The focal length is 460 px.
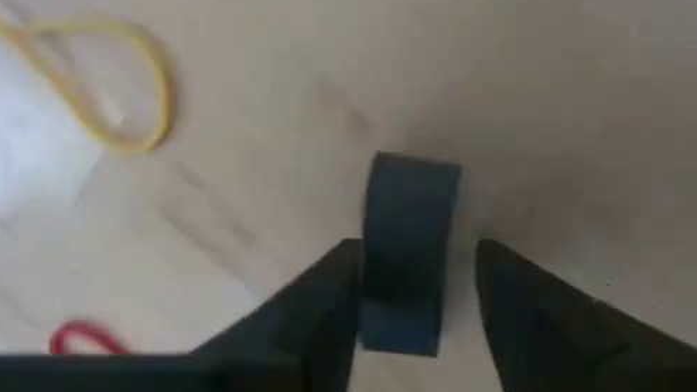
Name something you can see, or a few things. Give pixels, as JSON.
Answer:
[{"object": "small dark ring", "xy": [406, 252]}]

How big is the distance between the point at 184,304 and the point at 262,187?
5.0 cm

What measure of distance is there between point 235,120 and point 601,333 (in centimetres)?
8.7

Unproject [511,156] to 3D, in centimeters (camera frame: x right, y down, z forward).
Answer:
(3.4, -0.8, 9.3)

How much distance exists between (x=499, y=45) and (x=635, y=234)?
4.8 cm

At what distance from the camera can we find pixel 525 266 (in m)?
0.081

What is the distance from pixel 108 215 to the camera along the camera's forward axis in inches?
5.34

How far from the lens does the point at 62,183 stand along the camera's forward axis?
0.137m

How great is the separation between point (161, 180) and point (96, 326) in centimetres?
6.3

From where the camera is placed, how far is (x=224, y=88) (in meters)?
0.108

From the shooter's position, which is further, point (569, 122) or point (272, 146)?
point (272, 146)

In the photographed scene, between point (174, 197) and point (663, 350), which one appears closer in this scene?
point (663, 350)

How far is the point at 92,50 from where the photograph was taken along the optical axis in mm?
117

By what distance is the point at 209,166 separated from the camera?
11.7 centimetres

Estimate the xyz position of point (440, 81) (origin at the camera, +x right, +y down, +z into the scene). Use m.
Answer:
(0.019, -0.023, 0.092)

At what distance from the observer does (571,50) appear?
8.2cm

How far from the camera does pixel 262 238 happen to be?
0.394ft
